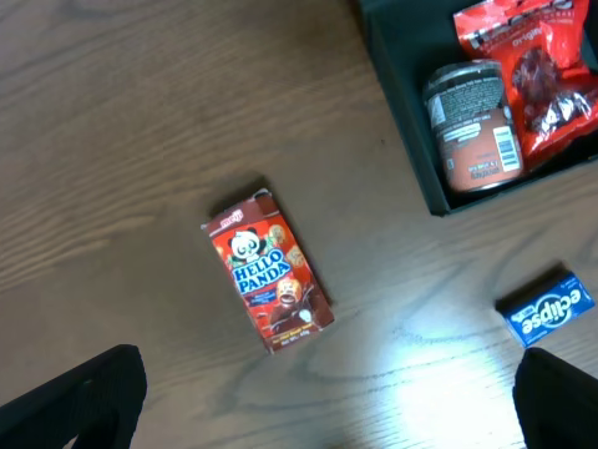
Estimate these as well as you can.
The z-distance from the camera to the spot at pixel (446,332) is 40.3 centimeters.
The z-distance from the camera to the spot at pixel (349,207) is 41.7 centimeters.
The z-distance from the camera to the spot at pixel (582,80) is 33.4 centimeters.
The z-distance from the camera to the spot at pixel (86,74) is 46.6 centimeters.
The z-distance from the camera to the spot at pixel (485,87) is 32.3 centimeters.
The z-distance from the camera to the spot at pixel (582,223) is 37.6 centimeters.
